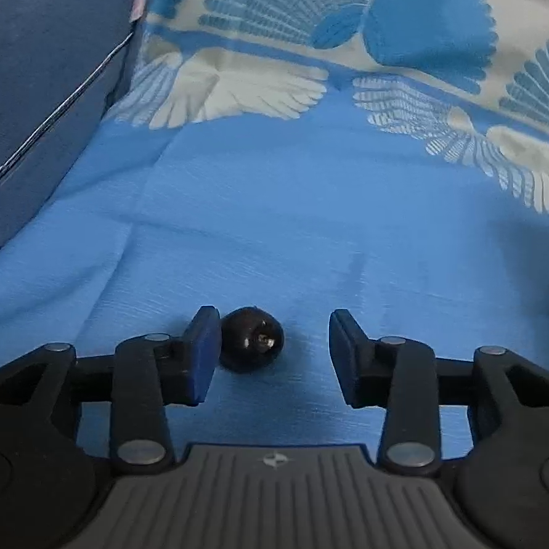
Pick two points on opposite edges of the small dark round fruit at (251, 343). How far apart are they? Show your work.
Actual size ~ 2.5 cm
Endpoints: (251, 371), (253, 307)
Size in the image = sqrt((253 - 251)**2 + (371 - 307)**2) = 64 px
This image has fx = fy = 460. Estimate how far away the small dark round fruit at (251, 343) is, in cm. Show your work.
Distance from the camera = focal length * actual size / size in the image = 460 * 2.5 / 64 = 18.0 cm
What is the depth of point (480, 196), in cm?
31.1
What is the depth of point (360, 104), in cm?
39.2
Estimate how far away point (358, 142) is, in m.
0.334
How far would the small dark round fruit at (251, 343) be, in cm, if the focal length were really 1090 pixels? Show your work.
Distance from the camera = focal length * actual size / size in the image = 1090 * 2.5 / 64 = 42.6 cm
